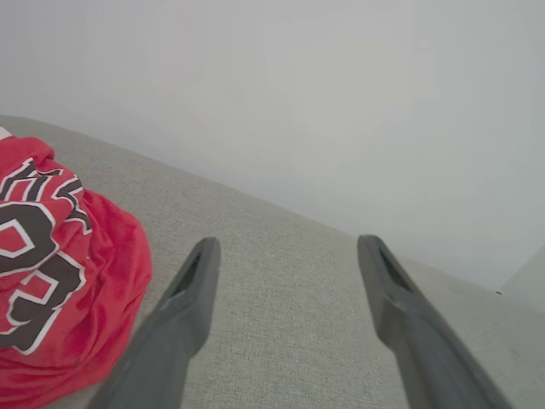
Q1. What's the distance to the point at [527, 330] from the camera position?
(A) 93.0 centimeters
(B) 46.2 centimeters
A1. B

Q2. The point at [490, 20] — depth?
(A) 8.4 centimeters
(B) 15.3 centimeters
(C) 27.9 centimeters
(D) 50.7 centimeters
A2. D

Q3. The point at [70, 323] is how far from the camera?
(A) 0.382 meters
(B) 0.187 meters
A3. B

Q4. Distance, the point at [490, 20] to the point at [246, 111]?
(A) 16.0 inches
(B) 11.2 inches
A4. A

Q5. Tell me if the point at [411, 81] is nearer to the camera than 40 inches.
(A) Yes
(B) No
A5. A

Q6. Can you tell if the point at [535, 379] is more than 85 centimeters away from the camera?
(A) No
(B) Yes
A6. A

